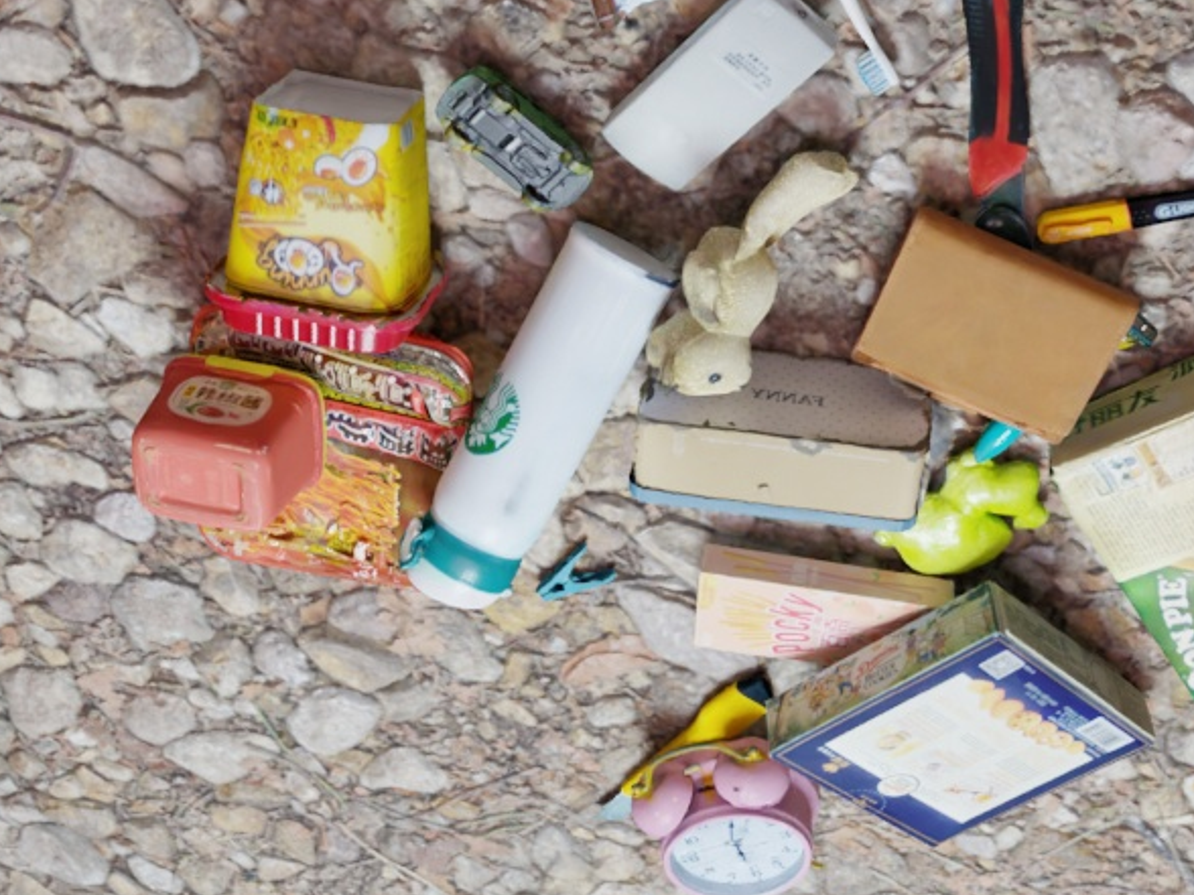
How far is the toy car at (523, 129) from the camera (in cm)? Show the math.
Edge pixels: (451, 83), (582, 194)
Real span parallel to the image plane ≈ 9.2 cm
Span in the image = sqrt((582 - 451)^2 + (194 - 83)^2) = 172 px
Focal length ≈ 1860 px
Distance from the camera = focal length * real span / span in the image = 1860 * 9.2 / 172 = 99.5 cm
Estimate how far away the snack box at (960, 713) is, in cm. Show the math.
Edge pixels: (769, 713), (1151, 740)
Real span parallel to the image plane ≈ 24.3 cm
Span in the image = sqrt((1151 - 769)^2 + (740 - 713)^2) = 383 px
Distance from the camera = focal length * real span / span in the image = 1860 * 24.3 / 383 = 118.0 cm
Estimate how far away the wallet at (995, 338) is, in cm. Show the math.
Edge pixels: (882, 282), (1100, 382)
Real span parallel to the image plane ≈ 13.2 cm
Span in the image = sqrt((1100 - 882)^2 + (382 - 282)^2) = 240 px
Distance from the camera = focal length * real span / span in the image = 1860 * 13.2 / 240 = 102.3 cm
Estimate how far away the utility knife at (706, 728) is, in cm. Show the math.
Edge pixels: (602, 802), (773, 693)
Real span parallel to the image plane ≈ 13.9 cm
Span in the image = sqrt((773 - 602)^2 + (802 - 693)^2) = 203 px
Distance from the camera = focal length * real span / span in the image = 1860 * 13.9 / 203 = 127.4 cm
